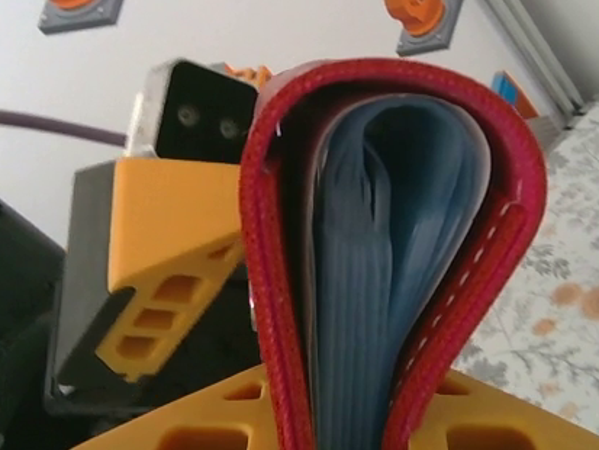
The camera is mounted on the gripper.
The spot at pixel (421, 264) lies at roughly 6.4 cm from the camera.
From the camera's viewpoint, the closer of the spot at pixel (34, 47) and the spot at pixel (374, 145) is the spot at pixel (374, 145).
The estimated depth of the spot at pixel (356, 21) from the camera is 70.8 cm.
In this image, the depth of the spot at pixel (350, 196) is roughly 6.2 cm.
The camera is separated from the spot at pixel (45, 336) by 24.5 cm.
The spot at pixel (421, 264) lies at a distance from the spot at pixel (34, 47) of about 65.5 cm.
